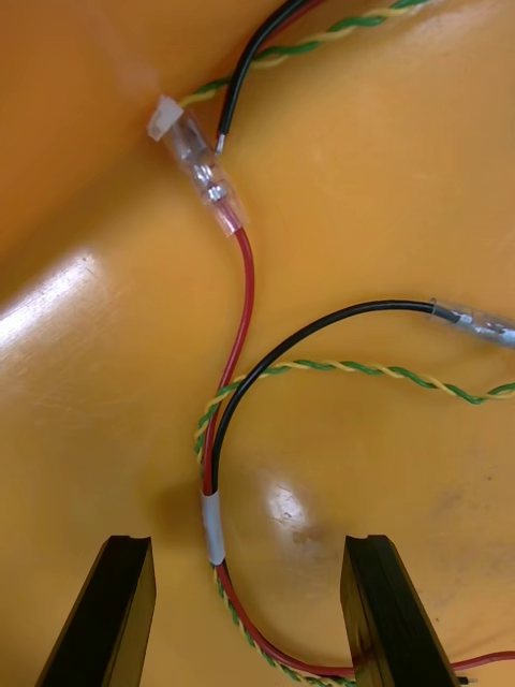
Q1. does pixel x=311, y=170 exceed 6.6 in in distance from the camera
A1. no

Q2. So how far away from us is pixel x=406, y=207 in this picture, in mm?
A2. 82 mm

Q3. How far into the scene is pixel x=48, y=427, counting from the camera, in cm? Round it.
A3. 10 cm

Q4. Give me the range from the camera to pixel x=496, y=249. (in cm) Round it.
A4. 8 cm

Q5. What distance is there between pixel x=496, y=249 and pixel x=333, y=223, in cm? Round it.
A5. 3 cm

